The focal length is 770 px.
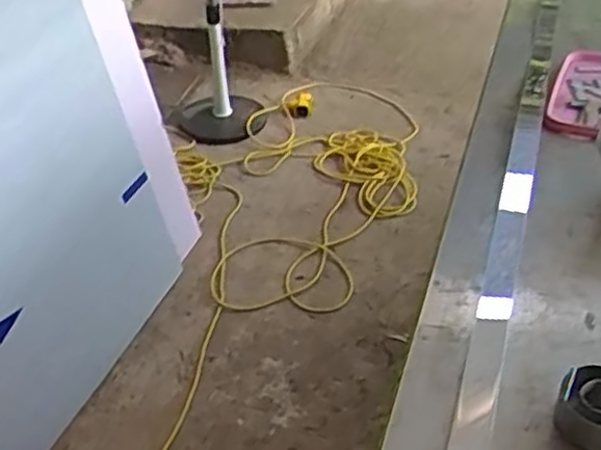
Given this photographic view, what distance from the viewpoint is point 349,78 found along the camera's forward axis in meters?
2.621

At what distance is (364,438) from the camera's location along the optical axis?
144.1 cm

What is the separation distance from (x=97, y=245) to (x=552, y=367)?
3.911ft

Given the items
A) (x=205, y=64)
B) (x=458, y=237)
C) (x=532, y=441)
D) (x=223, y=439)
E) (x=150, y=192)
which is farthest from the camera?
(x=205, y=64)

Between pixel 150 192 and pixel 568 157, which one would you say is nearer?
pixel 568 157

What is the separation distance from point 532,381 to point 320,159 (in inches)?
70.99

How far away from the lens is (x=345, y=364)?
5.344ft

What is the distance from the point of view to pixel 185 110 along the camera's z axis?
2524 millimetres

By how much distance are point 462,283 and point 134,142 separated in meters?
1.117

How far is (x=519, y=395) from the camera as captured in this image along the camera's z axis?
0.547 m

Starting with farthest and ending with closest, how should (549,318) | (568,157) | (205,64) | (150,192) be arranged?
(205,64), (150,192), (568,157), (549,318)

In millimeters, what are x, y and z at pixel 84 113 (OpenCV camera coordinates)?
(-436, -225, 1549)

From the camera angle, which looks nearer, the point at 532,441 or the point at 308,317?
the point at 532,441

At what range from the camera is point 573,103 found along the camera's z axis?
3.038ft

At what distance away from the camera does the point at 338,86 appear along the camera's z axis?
2.574 m

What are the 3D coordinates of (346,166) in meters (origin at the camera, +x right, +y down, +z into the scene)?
(0.137, -0.173, 2.309)

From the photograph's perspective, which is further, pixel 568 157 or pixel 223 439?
pixel 223 439

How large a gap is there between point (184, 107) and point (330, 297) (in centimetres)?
99.3

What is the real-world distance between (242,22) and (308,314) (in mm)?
1409

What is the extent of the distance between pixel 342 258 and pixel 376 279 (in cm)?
10.3

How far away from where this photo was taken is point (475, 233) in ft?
2.427

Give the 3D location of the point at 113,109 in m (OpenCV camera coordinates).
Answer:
(-0.386, -0.238, 1.585)

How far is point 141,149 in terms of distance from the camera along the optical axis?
5.406ft
